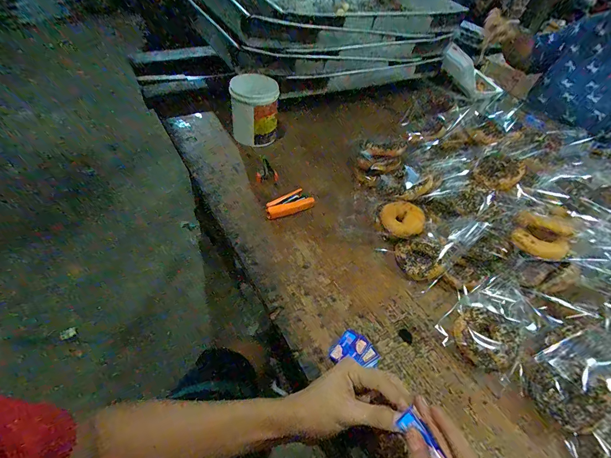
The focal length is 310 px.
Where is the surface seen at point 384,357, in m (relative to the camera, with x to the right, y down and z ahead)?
(0.115, 0.186, 0.452)

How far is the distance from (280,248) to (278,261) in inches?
1.24

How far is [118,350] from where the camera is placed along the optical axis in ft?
1.21

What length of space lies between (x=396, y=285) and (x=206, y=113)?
1.957 feet

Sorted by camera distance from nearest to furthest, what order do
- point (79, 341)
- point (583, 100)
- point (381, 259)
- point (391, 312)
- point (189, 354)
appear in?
point (79, 341)
point (189, 354)
point (391, 312)
point (381, 259)
point (583, 100)

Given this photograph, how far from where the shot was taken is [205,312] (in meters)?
0.45

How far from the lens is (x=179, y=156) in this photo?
638 mm

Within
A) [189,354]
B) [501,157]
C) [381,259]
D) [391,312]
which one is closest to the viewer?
[189,354]

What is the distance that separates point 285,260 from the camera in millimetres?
554

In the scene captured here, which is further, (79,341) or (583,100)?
(583,100)

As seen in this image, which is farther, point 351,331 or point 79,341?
point 351,331

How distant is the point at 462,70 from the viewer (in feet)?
3.49

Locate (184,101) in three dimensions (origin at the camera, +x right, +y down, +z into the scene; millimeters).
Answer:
(-269, -283, 693)

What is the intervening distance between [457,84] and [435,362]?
0.99 m

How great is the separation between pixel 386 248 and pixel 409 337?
16.7cm

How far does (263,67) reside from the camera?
747 mm

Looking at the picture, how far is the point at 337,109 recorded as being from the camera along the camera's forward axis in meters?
0.98

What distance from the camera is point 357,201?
651 mm

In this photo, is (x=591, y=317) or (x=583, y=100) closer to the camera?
(x=591, y=317)

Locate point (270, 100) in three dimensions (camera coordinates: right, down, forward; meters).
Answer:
(-0.080, -0.291, 0.707)

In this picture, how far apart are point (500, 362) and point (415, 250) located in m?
0.21

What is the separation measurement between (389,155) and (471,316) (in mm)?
358

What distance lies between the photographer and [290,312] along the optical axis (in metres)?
0.48
